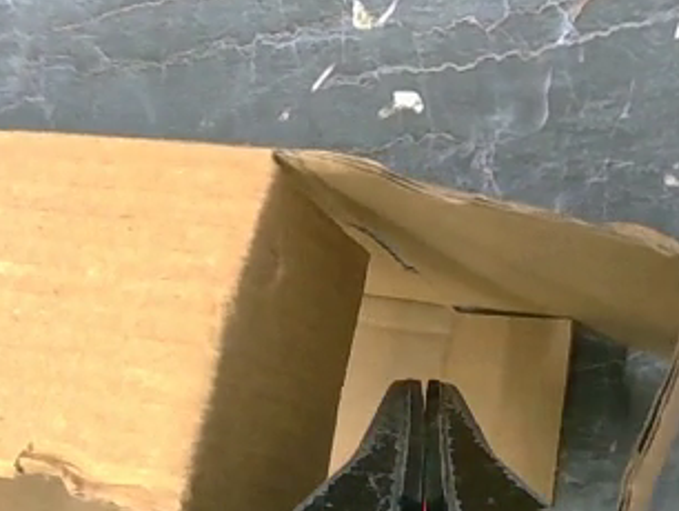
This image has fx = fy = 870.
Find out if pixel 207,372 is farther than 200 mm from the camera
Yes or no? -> No.
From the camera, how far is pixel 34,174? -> Approx. 127 mm.
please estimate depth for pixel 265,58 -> Approx. 224 mm.
